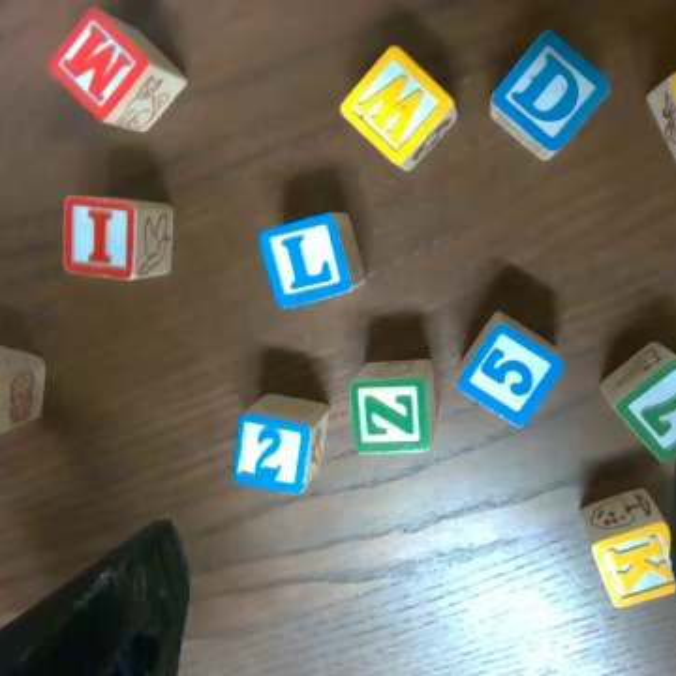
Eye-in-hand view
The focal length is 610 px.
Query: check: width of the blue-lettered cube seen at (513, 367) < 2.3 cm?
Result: No.
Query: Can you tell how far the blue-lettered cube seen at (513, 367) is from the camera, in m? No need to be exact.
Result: 0.23 m.
